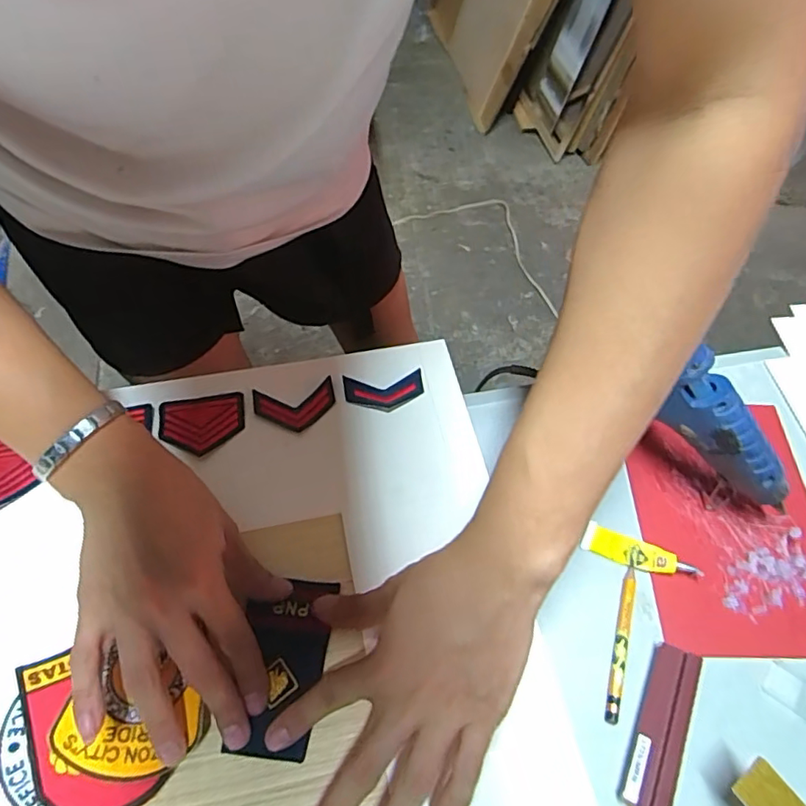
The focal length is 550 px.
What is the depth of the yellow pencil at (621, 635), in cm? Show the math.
Edges: (631, 565), (610, 724)
Actual span parallel to the image plane ≈ 10.7 cm
Span in pixels = √((631 - 610)² + (724 - 565)²) = 160 px
Distance = focal length × actual span / span in pixels = 550 × 10.7 / 160 = 36.8 cm
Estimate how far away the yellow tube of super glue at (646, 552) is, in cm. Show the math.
Edges: (585, 531), (700, 576)
Actual span parallel to the image plane ≈ 8.8 cm
Span in pixels = √((700 - 585)² + (576 - 531)²) = 123 px
Distance = focal length × actual span / span in pixels = 550 × 8.8 / 123 = 39.3 cm
